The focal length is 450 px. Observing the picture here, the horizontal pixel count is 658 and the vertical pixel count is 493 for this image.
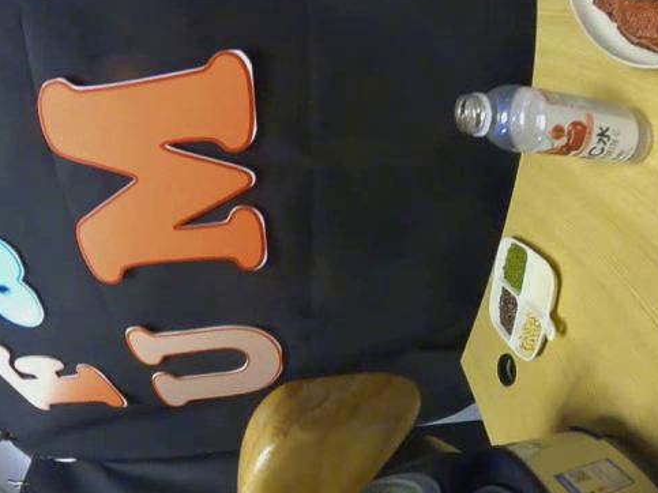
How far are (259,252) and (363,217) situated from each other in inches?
6.85

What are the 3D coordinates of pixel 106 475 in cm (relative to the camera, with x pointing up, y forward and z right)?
(-74.4, 97.8, -63.5)

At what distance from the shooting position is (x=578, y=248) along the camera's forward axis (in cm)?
46.9

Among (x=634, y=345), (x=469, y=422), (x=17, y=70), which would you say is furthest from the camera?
(x=469, y=422)

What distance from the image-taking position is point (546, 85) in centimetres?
48.2

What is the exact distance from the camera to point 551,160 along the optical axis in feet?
1.678

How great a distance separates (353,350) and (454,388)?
35.6 cm

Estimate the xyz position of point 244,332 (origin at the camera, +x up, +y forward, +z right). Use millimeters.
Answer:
(-181, 781, -155)

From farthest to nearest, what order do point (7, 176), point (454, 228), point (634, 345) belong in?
point (454, 228) → point (7, 176) → point (634, 345)

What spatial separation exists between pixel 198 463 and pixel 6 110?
3.608 ft

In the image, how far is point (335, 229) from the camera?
26.70 inches

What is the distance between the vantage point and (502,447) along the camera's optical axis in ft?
1.071

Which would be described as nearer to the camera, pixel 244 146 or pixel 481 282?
pixel 244 146

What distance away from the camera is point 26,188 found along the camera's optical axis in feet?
1.798

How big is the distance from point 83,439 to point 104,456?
0.120m

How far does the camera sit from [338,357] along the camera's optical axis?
85.9cm

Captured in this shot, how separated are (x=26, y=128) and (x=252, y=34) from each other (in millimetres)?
350

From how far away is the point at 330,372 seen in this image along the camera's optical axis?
88.8 cm

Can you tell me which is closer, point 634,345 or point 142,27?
point 634,345

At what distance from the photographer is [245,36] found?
490mm

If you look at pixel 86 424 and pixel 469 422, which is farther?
pixel 469 422

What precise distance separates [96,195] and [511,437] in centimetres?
79.0

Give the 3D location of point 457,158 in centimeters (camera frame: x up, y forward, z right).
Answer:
(15.2, 62.8, 19.3)
